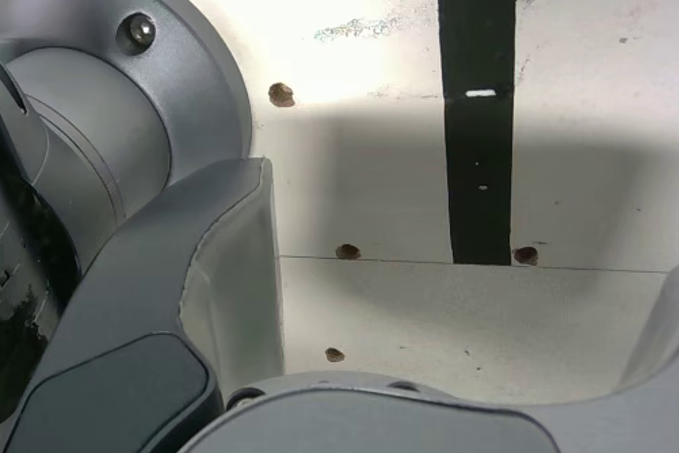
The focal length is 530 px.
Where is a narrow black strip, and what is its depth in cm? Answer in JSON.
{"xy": [476, 76], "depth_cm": 15.6}
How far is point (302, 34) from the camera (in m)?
0.164
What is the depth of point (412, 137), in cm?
17.4
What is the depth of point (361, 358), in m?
0.250
